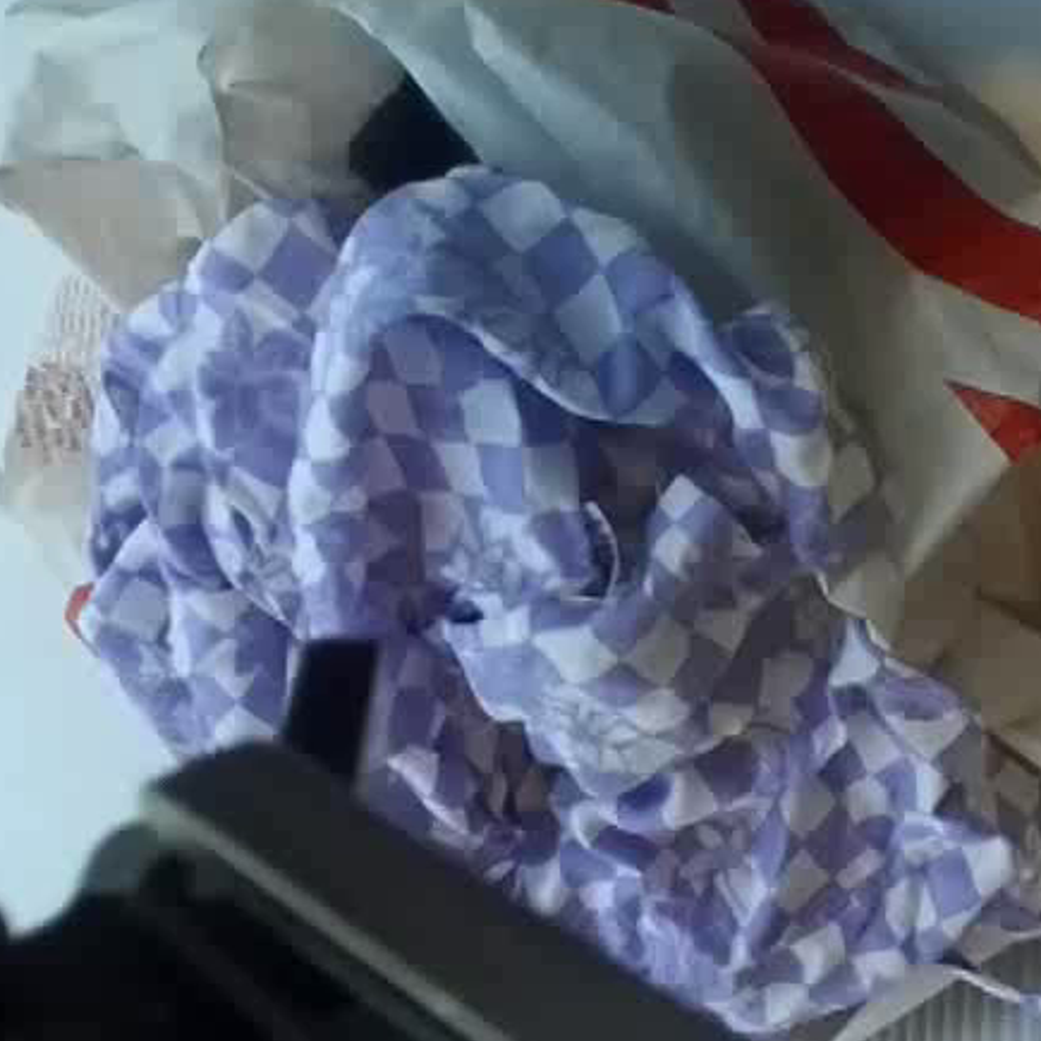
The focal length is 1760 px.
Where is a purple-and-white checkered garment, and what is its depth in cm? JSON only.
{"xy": [453, 455], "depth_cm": 38.5}
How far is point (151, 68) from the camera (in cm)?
41.7
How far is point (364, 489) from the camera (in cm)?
39.1
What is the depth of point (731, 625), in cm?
38.6
